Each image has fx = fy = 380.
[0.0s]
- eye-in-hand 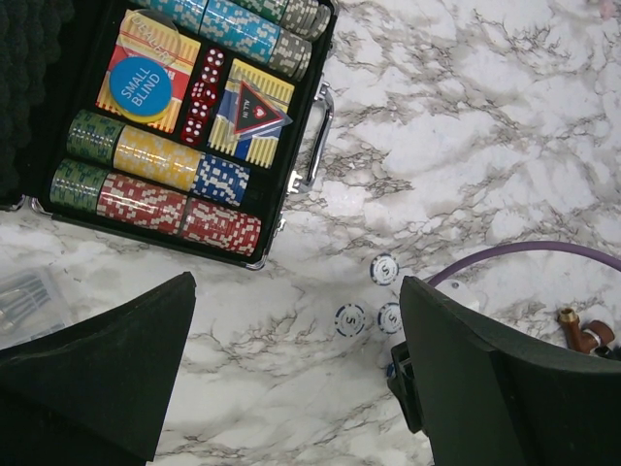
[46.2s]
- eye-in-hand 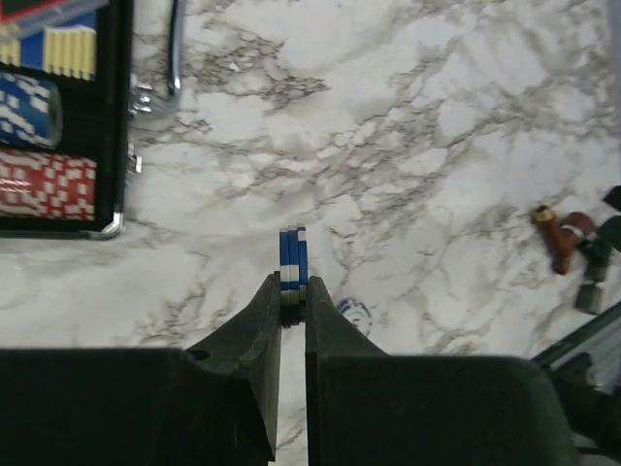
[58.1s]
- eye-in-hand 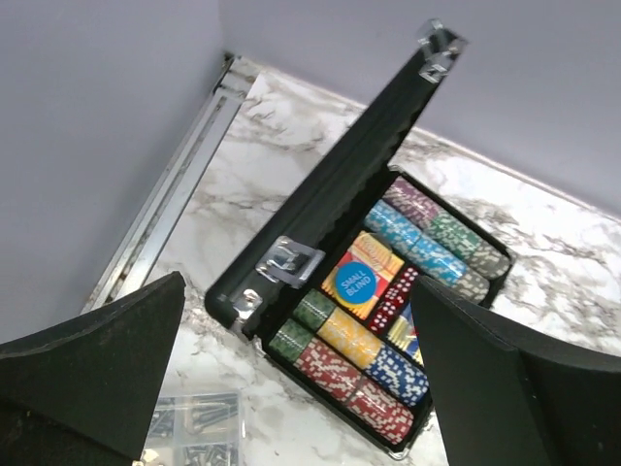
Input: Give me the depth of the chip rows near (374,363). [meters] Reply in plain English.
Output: In this image, the depth of the chip rows near (374,363) is roughly 0.419 meters.
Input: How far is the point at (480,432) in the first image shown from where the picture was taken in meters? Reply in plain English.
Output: Looking through the camera, the point at (480,432) in the first image shown is about 0.079 meters away.
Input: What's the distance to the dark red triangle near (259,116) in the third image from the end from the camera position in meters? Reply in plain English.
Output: The z-distance from the camera to the dark red triangle near (259,116) in the third image from the end is 0.369 meters.
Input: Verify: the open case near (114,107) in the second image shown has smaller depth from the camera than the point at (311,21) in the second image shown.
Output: Yes
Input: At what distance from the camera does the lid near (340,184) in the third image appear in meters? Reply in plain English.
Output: The picture puts the lid near (340,184) in the third image at a depth of 0.255 meters.
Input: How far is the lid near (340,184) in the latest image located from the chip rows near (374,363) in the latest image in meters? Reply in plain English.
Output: The direct distance between the lid near (340,184) in the latest image and the chip rows near (374,363) in the latest image works out to 0.245 meters.
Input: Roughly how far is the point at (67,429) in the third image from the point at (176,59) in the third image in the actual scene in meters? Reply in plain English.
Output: The vector from the point at (67,429) in the third image to the point at (176,59) in the third image has a length of 0.458 meters.
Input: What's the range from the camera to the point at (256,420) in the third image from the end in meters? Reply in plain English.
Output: The range from the camera to the point at (256,420) in the third image from the end is 0.422 meters.
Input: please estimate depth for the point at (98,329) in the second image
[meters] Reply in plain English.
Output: The point at (98,329) in the second image has a depth from the camera of 0.271 meters.
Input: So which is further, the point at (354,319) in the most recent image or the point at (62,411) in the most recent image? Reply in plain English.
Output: Out of the point at (354,319) in the most recent image and the point at (62,411) in the most recent image, the one further from the camera is the point at (354,319) in the most recent image.
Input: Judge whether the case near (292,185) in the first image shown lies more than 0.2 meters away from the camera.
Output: Yes
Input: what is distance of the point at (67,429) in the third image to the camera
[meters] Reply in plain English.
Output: The camera is separated from the point at (67,429) in the third image by 0.080 meters.
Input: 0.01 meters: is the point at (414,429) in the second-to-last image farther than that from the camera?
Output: Yes
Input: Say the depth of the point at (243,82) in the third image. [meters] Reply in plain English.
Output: The point at (243,82) in the third image lies at roughly 0.567 meters from the camera.
